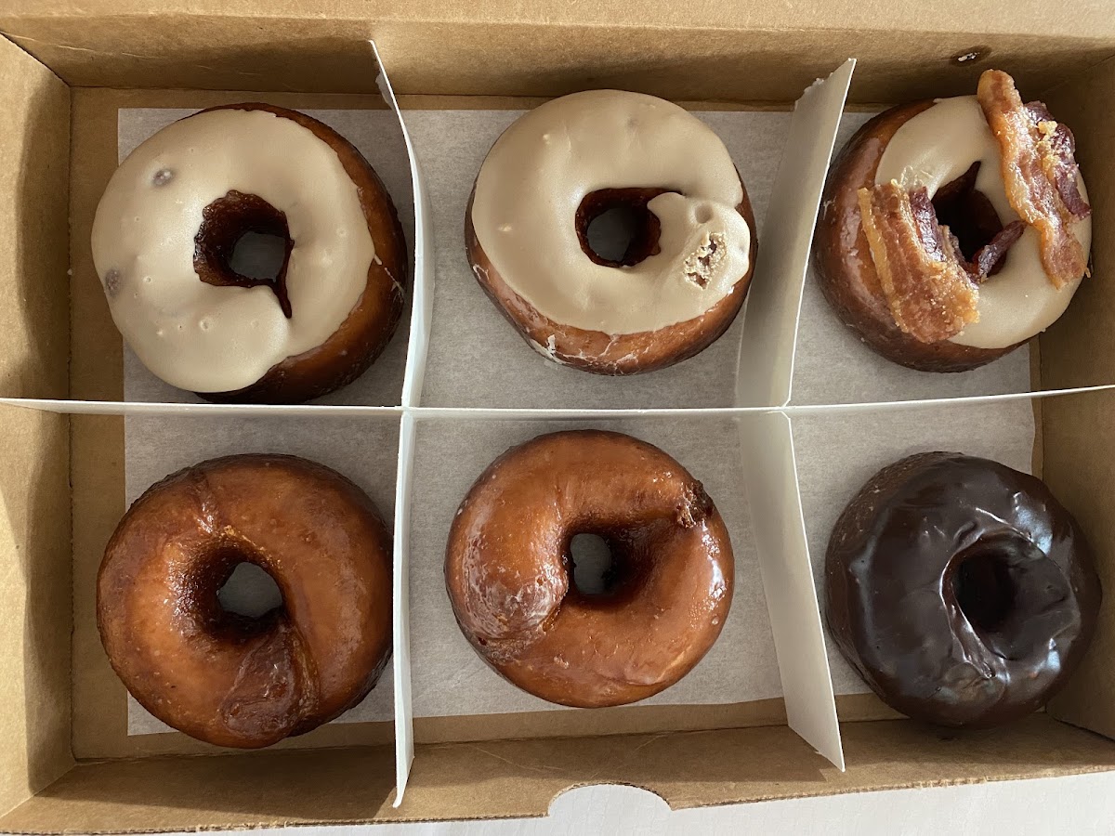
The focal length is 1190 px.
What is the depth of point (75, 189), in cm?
37.0
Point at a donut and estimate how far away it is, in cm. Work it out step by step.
Location: (200, 240)
Edge pixels: (111, 179), (394, 331)
Size in pixels = sqrt((394 - 111)^2 + (331 - 179)^2) = 321 px
Physical size: about 9.2 cm
Distance from the camera = focal length * physical size / size in pixels = 1190 * 9.2 / 321 = 34.1 cm
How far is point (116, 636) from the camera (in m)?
0.338
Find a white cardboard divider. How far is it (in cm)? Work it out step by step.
Location: (407, 452)
Edge pixels: (373, 45), (396, 803)
Size in pixels = sqrt((396 - 373)^2 + (803 - 45)^2) = 758 px
Physical size: about 21.7 cm
Distance from the camera = focal length * physical size / size in pixels = 1190 * 21.7 / 758 = 34.1 cm
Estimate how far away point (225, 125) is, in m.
0.344
